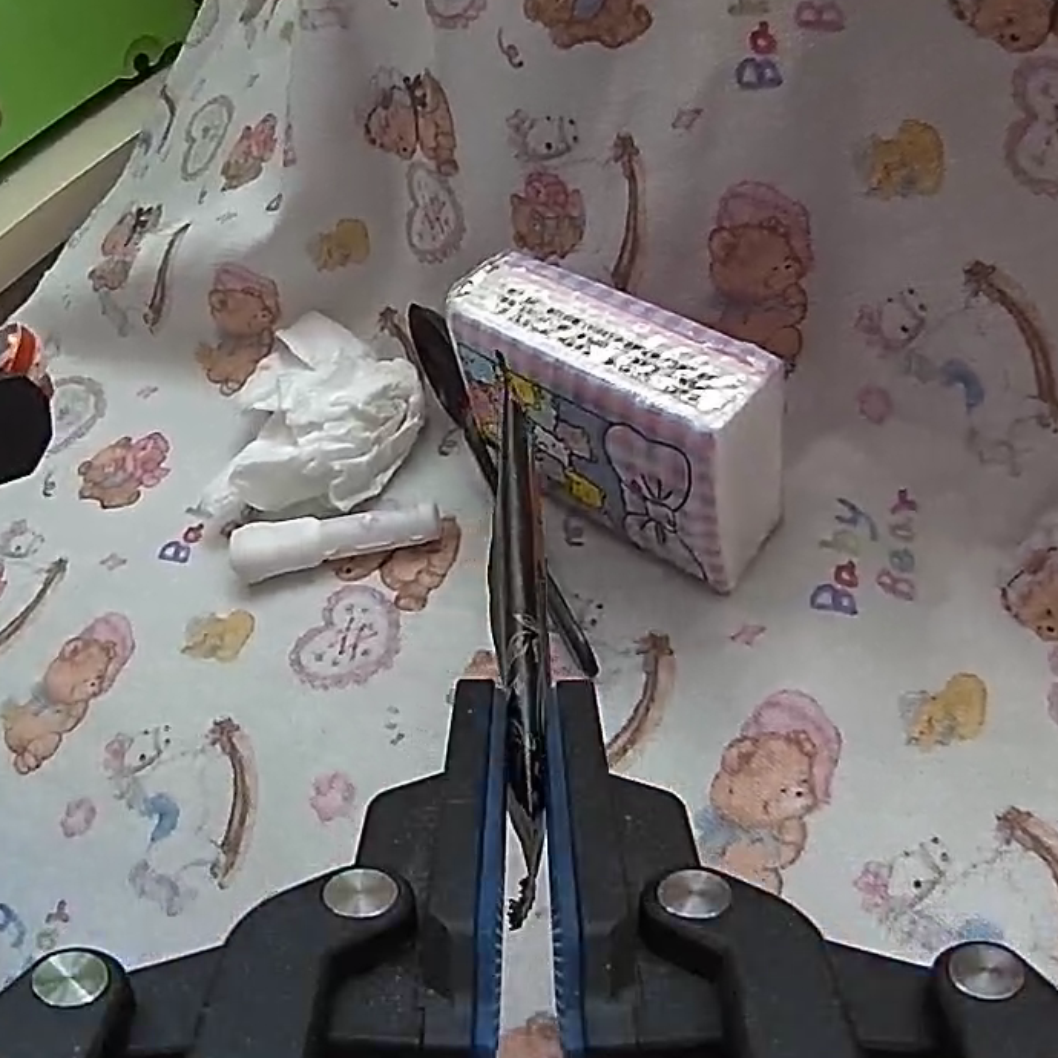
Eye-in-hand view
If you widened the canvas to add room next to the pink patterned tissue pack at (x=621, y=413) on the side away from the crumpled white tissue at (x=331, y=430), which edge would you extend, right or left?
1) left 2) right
2)
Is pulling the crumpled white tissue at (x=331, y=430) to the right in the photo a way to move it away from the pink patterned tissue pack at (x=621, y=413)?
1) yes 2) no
2)
